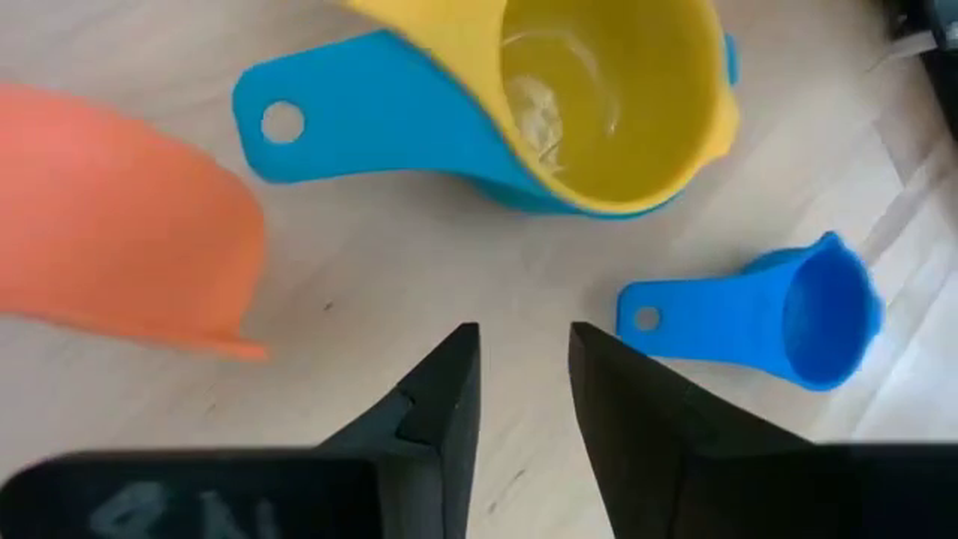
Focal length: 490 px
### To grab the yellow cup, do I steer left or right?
right

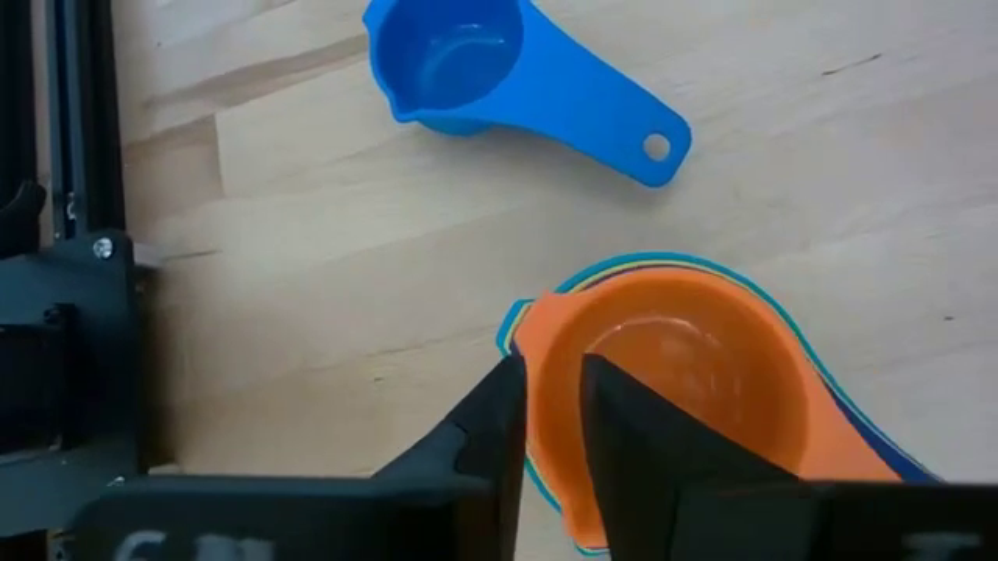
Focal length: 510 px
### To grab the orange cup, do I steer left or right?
right

